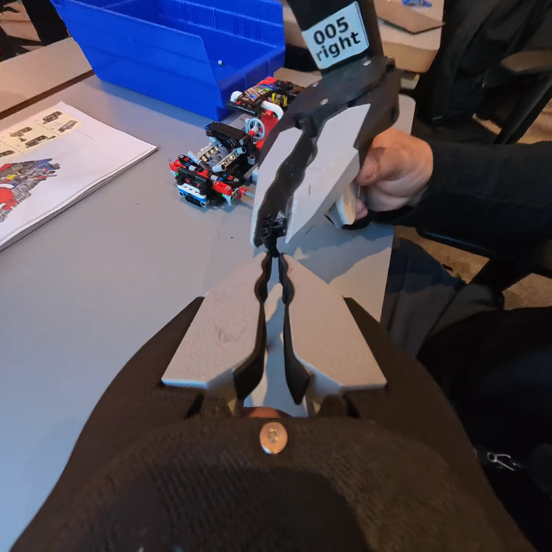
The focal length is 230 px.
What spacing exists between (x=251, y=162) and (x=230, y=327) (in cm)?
27.1

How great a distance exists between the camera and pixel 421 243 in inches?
44.42

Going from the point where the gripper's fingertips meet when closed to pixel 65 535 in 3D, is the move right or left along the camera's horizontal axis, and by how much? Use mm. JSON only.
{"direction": "left", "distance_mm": 34}

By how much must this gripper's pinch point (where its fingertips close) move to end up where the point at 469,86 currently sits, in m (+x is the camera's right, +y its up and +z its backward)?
(0.647, 0.618, -0.622)

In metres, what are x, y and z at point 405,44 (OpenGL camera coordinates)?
(0.228, 0.409, -0.409)

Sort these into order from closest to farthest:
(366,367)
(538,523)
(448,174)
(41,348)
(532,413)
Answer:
(366,367) → (538,523) → (532,413) → (41,348) → (448,174)

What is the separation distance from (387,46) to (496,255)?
411 mm

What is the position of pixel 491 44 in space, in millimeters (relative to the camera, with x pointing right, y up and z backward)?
(623, 669, -671)

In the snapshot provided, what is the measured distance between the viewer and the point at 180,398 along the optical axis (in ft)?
0.200

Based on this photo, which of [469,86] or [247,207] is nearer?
[247,207]

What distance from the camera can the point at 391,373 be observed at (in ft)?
0.219

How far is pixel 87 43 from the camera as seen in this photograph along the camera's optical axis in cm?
36.9

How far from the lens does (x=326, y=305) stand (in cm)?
9.1

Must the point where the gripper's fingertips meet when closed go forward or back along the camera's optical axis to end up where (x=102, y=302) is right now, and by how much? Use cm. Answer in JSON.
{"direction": "forward", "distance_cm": 5.7}

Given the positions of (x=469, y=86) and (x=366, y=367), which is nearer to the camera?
(x=366, y=367)

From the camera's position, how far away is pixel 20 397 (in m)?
0.169

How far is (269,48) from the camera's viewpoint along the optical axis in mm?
422

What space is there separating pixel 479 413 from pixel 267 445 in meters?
0.226

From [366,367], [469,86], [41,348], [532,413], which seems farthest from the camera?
[469,86]

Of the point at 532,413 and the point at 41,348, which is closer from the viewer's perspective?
the point at 532,413

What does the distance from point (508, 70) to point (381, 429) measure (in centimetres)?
92.9

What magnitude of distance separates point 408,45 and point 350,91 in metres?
0.420

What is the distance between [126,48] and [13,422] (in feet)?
1.559

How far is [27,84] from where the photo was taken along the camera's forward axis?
0.400 m

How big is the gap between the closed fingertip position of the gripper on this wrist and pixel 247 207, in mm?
150

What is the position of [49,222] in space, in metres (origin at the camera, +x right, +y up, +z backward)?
(-0.246, 0.058, -0.252)

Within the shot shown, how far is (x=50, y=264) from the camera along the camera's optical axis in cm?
22.6
